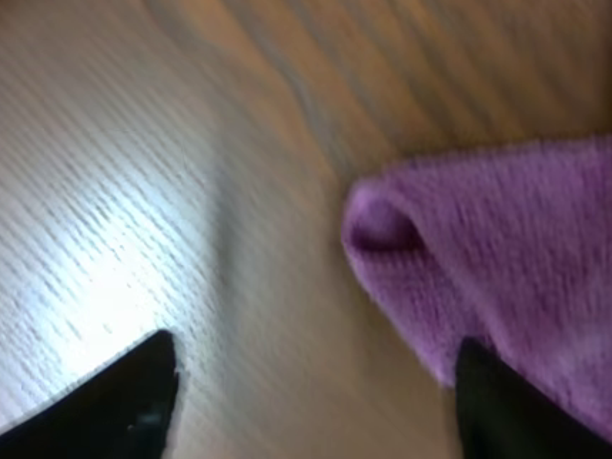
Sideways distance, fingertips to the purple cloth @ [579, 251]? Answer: Right by 7.9 cm
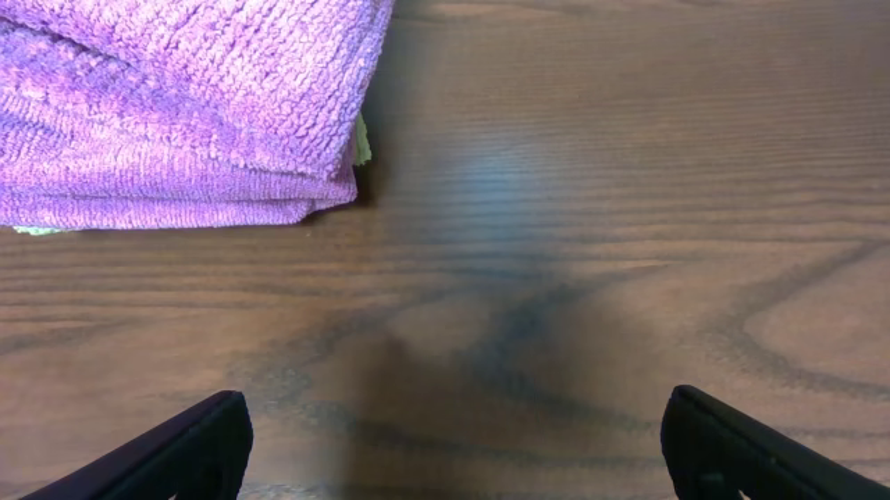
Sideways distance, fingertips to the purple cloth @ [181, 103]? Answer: Left by 9.2 cm
